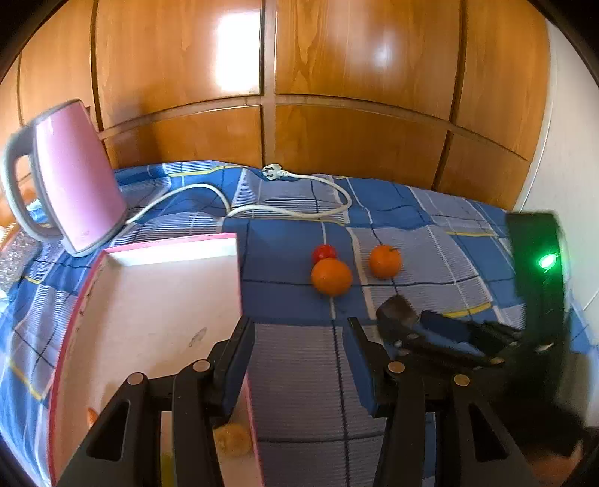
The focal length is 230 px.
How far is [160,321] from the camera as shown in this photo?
0.604 feet

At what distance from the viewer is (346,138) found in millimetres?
380

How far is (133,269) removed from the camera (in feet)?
0.739

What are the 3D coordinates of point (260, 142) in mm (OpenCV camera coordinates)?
(-69, -219, 380)

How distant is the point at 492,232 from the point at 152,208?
0.626 m

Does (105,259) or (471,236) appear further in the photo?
(471,236)

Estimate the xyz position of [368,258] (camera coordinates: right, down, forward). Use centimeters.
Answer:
(8.4, -0.3, 26.7)

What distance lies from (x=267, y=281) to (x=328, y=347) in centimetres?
9.3

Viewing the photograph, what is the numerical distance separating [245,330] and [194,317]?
115mm

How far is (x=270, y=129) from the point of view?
366mm

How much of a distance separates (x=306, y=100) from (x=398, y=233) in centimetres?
27.5

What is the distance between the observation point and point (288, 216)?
29.5cm

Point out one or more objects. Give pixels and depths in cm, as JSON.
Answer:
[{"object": "pink tray", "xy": [112, 311], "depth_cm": 18.2}, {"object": "yellowish fruit", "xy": [231, 440], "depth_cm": 10.5}]

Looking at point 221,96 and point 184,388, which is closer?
point 184,388

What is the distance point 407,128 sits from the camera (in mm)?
359

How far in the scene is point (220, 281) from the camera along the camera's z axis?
22.4cm

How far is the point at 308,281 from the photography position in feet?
0.780

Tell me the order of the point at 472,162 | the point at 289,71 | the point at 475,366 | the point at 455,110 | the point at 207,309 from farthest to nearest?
the point at 472,162, the point at 455,110, the point at 289,71, the point at 207,309, the point at 475,366
